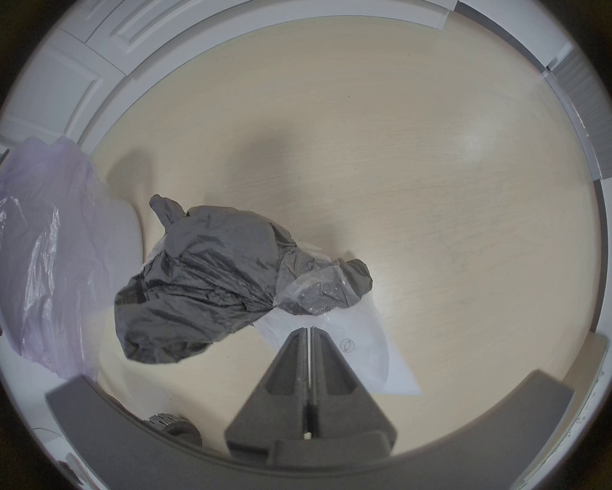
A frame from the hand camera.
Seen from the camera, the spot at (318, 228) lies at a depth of 15.8 centimeters.
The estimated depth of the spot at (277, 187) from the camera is 16.4 centimeters.
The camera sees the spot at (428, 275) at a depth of 14.6 centimeters.
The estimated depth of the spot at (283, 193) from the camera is 16.3 centimeters.
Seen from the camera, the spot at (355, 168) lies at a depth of 15.5 centimeters.
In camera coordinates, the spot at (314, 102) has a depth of 16.1 centimeters.
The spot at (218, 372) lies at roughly 17.1 centimeters from the camera.
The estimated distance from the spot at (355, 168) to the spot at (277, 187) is 8.2 centimeters.
